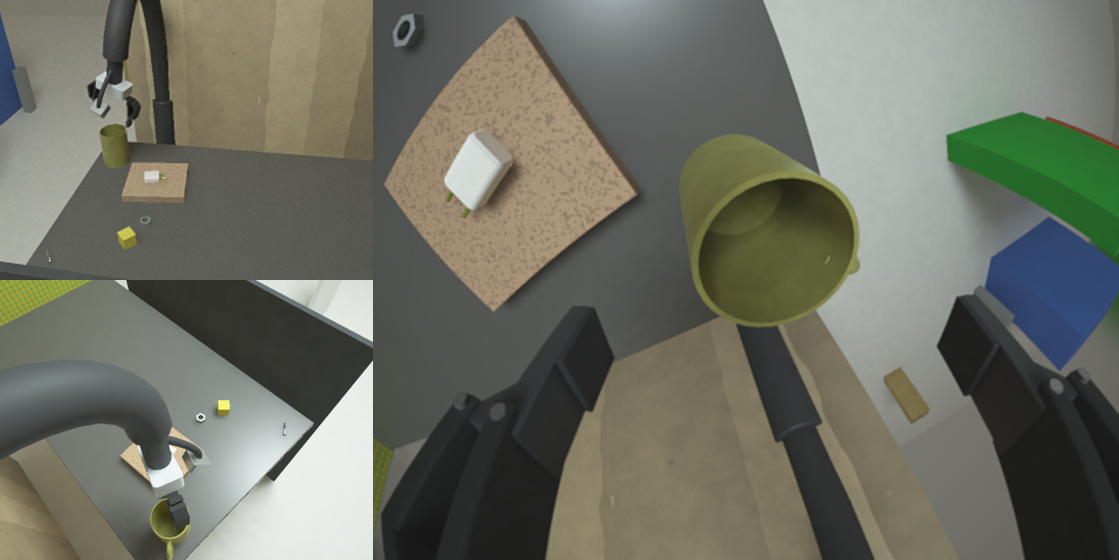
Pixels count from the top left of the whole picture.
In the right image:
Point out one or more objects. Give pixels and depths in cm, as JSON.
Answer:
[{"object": "mug", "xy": [763, 233], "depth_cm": 24.4}, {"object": "plug", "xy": [477, 169], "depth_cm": 13.4}, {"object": "box", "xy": [539, 181], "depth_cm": 17.2}]

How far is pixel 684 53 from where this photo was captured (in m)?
0.170

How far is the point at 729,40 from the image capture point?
171 millimetres

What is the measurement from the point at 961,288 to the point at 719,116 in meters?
2.149

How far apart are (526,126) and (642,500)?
581 millimetres

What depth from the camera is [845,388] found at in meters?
0.498

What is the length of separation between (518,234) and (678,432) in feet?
1.587

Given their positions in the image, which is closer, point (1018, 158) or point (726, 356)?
point (726, 356)

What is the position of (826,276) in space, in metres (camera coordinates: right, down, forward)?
(0.046, -0.002, 0.173)

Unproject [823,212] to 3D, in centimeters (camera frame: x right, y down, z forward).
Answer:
(4.6, -4.0, 17.9)

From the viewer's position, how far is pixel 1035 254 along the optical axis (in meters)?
1.513

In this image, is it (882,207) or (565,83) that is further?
(882,207)

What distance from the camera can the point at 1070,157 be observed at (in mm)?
680

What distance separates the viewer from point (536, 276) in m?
0.232

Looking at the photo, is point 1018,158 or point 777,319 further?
point 1018,158

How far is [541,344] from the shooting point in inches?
10.68

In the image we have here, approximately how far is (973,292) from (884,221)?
1.210 m

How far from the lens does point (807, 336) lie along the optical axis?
61.4 cm
